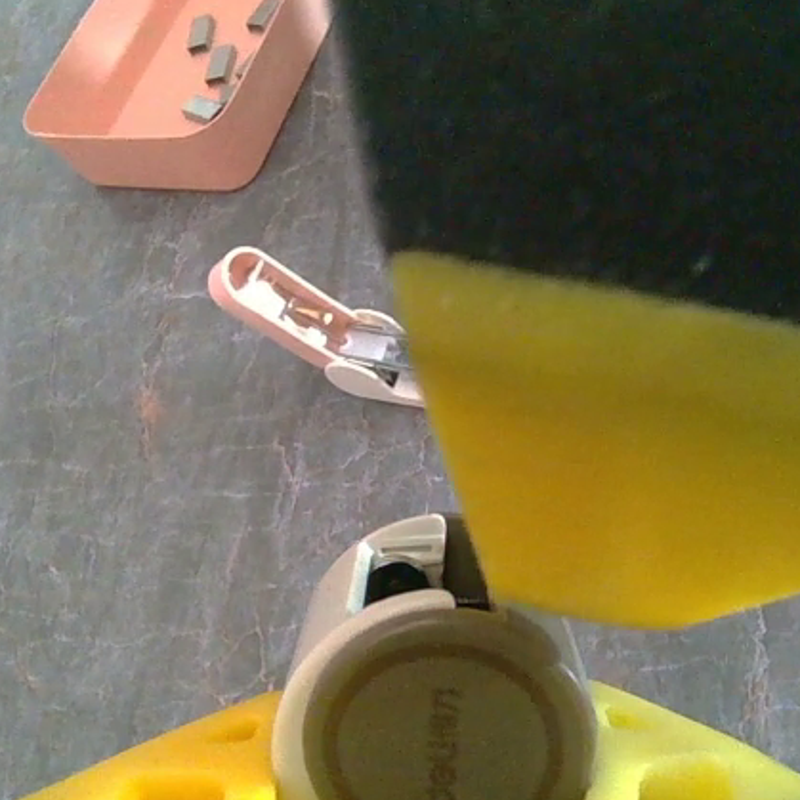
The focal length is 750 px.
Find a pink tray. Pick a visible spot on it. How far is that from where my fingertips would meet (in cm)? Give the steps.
Where the fingertips would meet: at (439, 730), depth: about 9.4 cm
Pink tray: at (105, 105), depth: about 43.4 cm
Forward = object depth - fingertip depth = 43.4 - 9.4 = 34.0 cm
Right of the fingertips: about -19.0 cm
Down from the fingertips: about -23.6 cm
Distance = sqrt(forward^2 + right^2 + down^2) = sqrt(34.0^2 + (-19.0)^2 + (-23.6)^2) = 45.5 cm
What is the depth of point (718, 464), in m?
0.037
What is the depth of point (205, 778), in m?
0.070
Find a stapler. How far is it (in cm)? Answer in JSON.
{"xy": [436, 764], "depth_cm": 6.3}
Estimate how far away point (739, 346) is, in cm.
3.1
